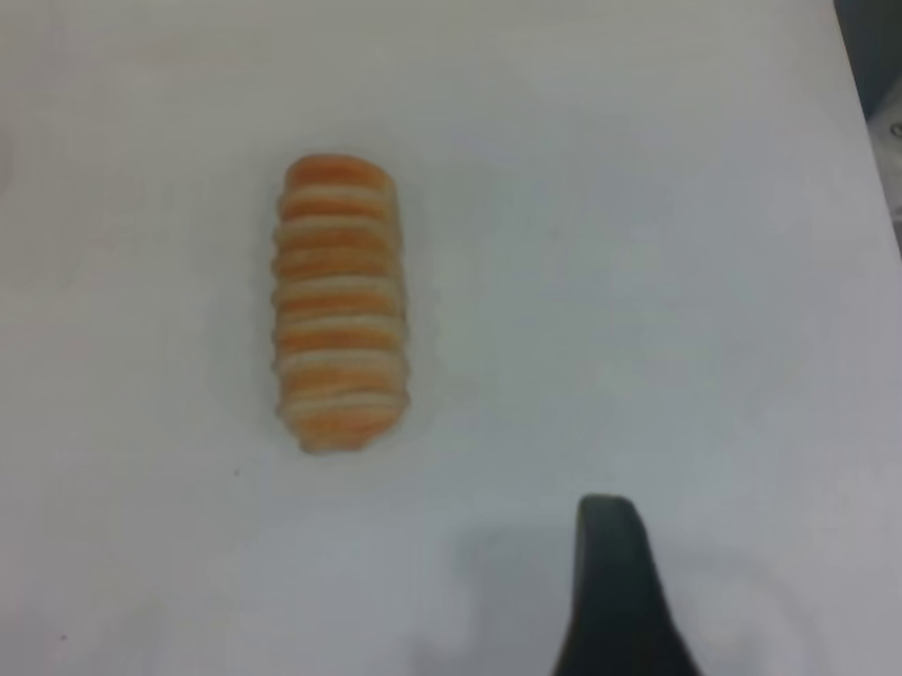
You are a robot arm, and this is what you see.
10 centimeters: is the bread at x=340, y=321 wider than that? no
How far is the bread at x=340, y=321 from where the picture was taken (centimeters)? 39.0 centimeters
